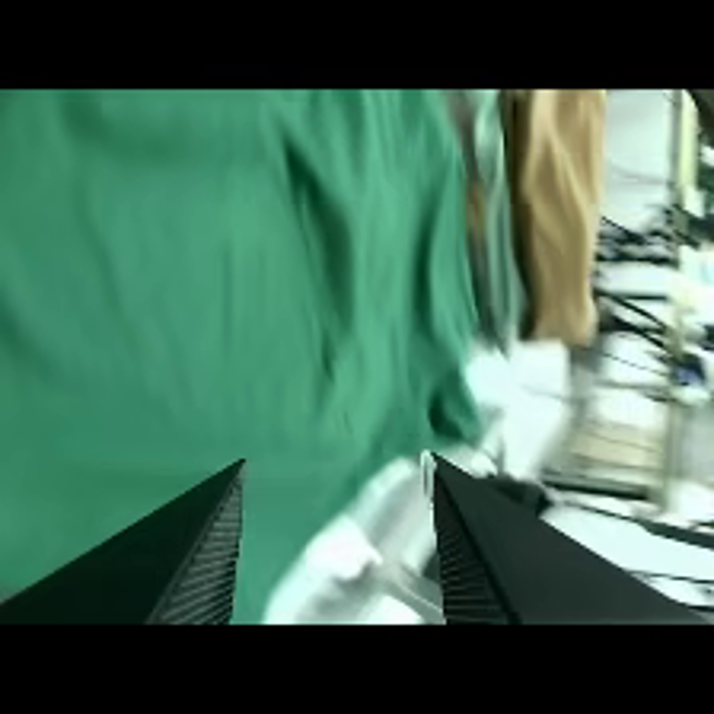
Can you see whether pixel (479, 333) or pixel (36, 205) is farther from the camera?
pixel (479, 333)
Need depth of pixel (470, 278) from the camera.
around 79.9 cm
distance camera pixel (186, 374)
around 41.3 cm
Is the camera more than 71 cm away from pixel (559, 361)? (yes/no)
yes
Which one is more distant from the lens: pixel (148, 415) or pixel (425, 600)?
pixel (425, 600)
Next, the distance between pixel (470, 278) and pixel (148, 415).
around 48.8 cm
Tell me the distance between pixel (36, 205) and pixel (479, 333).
around 62.3 cm
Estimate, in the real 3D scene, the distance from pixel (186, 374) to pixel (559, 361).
around 92.0 cm
